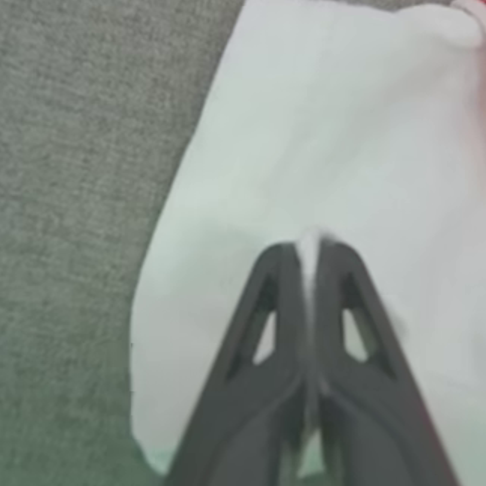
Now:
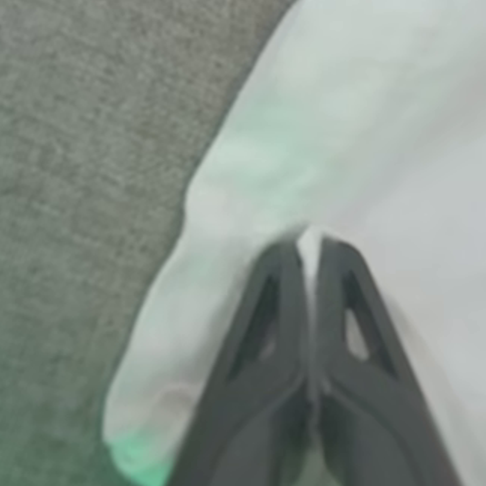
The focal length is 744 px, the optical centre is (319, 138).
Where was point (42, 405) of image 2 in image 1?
[61, 393]
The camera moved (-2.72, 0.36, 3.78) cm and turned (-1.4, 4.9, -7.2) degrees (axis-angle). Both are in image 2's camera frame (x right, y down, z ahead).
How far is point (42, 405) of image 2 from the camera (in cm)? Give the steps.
Same point in image 1: (61, 393)
Lens distortion: small
Corrected for the turn = (61, 393) rotated by (1.4, -4.9, 7.2) degrees = (-40, 342)
Disparity in x = -40 − 42 = -82 px
Pixels from centre = -40 − 319 = -359 px
Depth = (focal length × move right − pixels from centre × move ahead) ÷ disparity = (744 × (-2.72) − (-359) × 3.78) ÷ (-82) = (-2023.68 − (-1357.02)) ÷ (-82) = -666.66 ÷ (-82) = 8.1 cm
